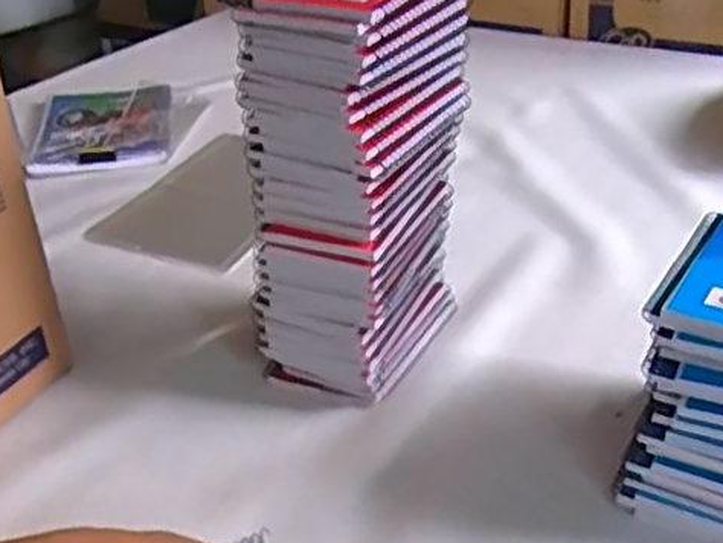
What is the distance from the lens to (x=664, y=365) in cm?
51.9

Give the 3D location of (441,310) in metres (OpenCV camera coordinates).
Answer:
(0.064, 0.031, 0.738)

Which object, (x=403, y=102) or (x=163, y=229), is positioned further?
(x=163, y=229)

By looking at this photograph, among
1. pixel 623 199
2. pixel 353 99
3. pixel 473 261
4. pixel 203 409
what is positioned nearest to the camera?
pixel 353 99

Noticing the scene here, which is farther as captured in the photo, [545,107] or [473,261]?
[545,107]

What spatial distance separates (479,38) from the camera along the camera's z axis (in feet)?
4.495

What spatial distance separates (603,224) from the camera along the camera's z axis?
87.9 cm

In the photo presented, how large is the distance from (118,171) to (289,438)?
0.500 meters

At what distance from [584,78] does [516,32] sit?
0.696 feet

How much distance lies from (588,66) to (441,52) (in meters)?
0.703

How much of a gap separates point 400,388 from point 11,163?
0.319 metres

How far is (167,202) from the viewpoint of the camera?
3.281 feet

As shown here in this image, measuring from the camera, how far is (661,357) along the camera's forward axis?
518mm

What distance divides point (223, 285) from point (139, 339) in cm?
9.8

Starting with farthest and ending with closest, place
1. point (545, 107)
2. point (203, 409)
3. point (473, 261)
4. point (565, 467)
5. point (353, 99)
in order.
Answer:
point (545, 107) → point (473, 261) → point (203, 409) → point (565, 467) → point (353, 99)

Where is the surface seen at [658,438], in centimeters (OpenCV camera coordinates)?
(17.3, 9.7, 54.1)

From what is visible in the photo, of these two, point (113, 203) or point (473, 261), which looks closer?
point (473, 261)

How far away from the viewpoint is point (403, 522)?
57.2 centimetres

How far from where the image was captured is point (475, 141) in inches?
41.59

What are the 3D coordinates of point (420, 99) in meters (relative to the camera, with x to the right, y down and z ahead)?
(0.038, -0.111, 0.595)

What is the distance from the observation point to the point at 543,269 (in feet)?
2.660

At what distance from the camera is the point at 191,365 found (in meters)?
0.721

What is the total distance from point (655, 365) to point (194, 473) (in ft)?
1.007
